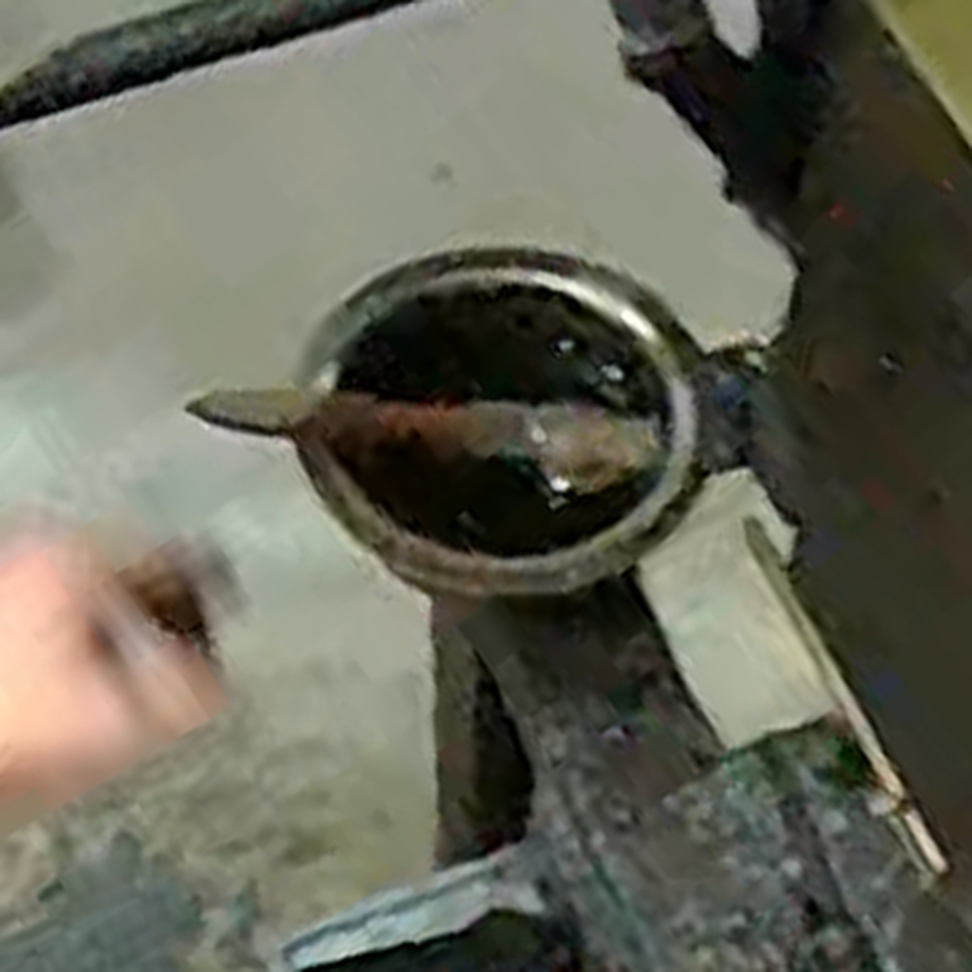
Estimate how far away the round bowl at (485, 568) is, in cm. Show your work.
Opposite edges: (298, 449), (702, 449)
Real span parallel to the image plane ≈ 13.5 cm
Span in pixels = 702 − 298 = 404 px
Focal length ≈ 2130 px
Depth = focal length × real span ÷ span in pixels = 2130 × 13.5 ÷ 404 = 71.2 cm
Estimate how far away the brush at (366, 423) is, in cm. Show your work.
Opposite edges: (184, 408), (663, 455)
Real span parallel to the image plane ≈ 15.7 cm
Span in pixels = √((663 − 184)² + (455 − 408)²) = 481 px
Depth = focal length × real span ÷ span in pixels = 2130 × 15.7 ÷ 481 = 69.5 cm
